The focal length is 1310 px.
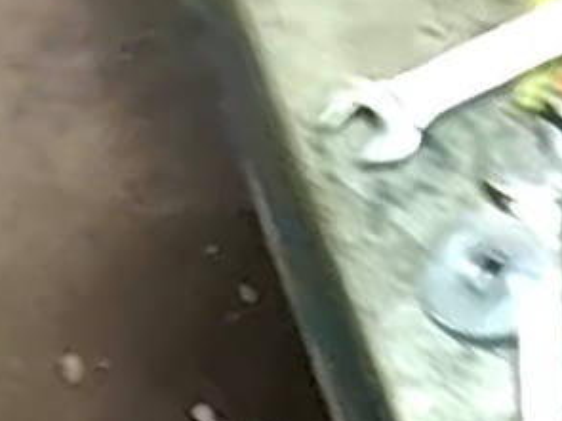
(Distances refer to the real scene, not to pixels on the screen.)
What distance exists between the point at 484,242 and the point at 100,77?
1.149 m

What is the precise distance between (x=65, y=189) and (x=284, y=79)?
104.9 centimetres

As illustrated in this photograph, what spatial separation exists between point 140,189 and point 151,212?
30 mm

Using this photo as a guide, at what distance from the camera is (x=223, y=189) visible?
4.869 feet

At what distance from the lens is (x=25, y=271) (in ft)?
4.975

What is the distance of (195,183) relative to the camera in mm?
1493

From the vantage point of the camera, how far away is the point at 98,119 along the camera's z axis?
5.078 ft

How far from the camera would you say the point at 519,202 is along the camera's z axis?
1.603 ft

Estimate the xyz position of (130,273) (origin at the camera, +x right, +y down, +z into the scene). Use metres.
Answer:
(-0.163, 0.070, 1.490)

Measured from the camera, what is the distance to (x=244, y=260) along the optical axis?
1.468m

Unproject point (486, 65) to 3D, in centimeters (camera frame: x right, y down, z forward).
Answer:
(8.0, -5.7, 51.0)

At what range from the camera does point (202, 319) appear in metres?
1.470

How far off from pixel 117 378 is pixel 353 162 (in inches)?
39.65

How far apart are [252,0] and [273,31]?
1.6 cm

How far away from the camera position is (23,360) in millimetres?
1493

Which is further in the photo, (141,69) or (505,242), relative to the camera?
(141,69)

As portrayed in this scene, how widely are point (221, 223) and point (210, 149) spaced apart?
0.281ft

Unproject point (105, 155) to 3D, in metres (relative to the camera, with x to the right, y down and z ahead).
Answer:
(-0.194, -0.061, 1.534)

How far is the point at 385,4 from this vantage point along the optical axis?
1.758 feet
